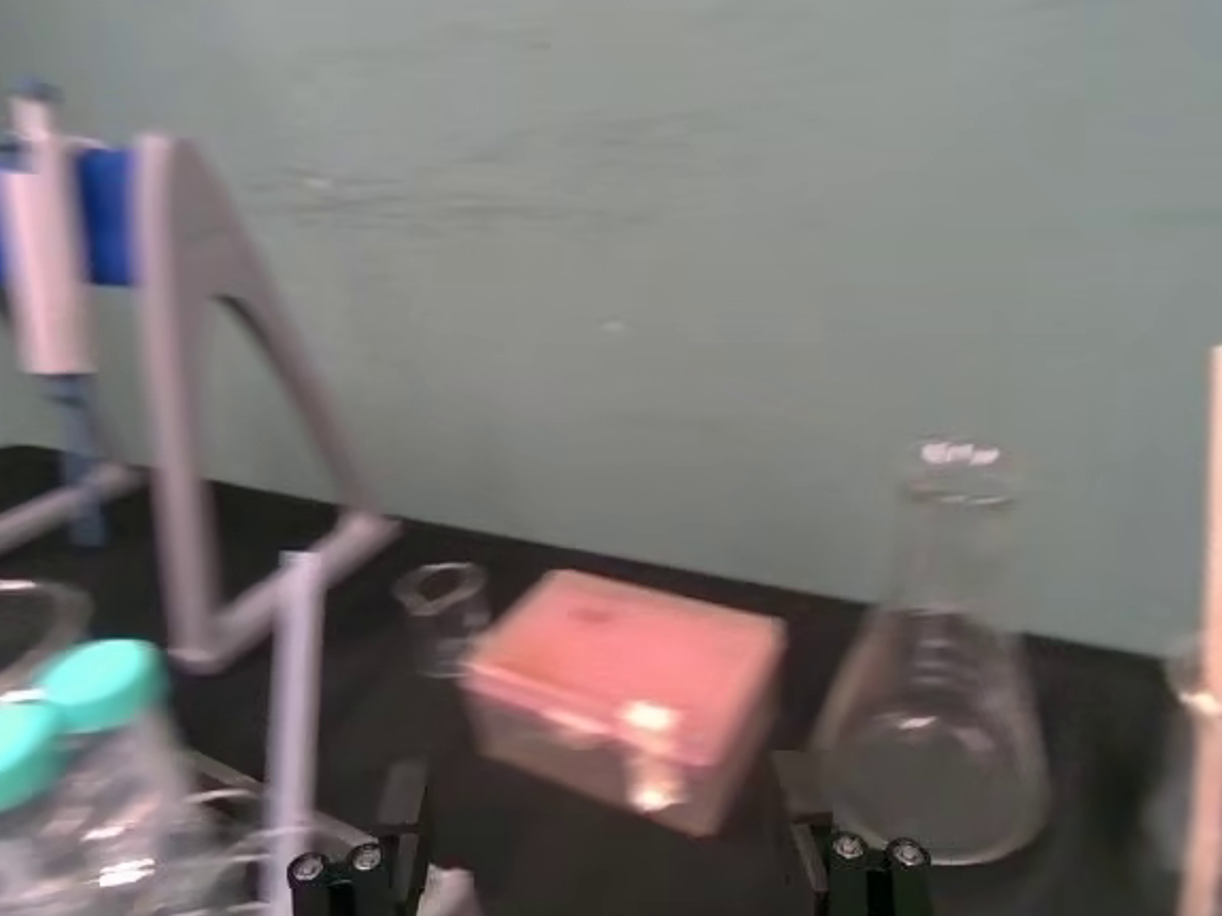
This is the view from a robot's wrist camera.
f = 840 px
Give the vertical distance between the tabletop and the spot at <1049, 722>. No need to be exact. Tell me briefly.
It's 0 mm up.
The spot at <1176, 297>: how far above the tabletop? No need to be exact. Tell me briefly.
It's 98 mm up.
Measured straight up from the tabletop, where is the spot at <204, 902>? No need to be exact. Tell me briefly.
Its height is 34 mm.
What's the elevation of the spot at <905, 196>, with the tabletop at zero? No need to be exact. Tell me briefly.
Its height is 165 mm.
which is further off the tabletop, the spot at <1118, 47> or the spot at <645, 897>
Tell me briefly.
The spot at <1118, 47> is higher.
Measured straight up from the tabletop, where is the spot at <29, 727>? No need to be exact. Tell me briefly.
Its height is 125 mm.
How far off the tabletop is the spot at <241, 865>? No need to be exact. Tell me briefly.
It's 36 mm up.
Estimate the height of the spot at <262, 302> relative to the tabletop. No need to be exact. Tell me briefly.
It's 181 mm up.
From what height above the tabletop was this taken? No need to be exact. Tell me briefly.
It's 288 mm up.
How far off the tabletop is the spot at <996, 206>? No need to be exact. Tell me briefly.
Its height is 156 mm.
